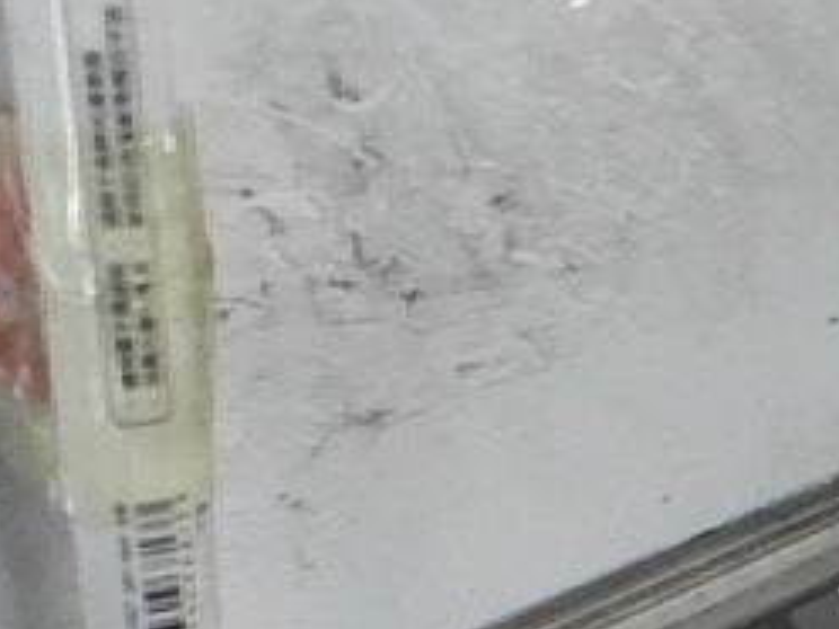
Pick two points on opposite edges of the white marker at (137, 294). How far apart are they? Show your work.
Real size ≈ 1.6 cm
Endpoints: (45, 306), (207, 286)
Size in the image = sqrt((207 - 45)^2 + (306 - 286)^2) = 163 px
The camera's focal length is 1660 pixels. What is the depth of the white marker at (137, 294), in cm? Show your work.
Depth = focal length * real size / size in the image = 1660 * 1.6 / 163 = 16.3 cm
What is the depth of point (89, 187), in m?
0.165
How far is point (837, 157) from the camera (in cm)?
26.6
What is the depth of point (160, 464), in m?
0.177
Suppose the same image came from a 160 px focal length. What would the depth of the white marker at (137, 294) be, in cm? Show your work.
Depth = focal length * real size / size in the image = 160 * 1.6 / 163 = 1.6 cm
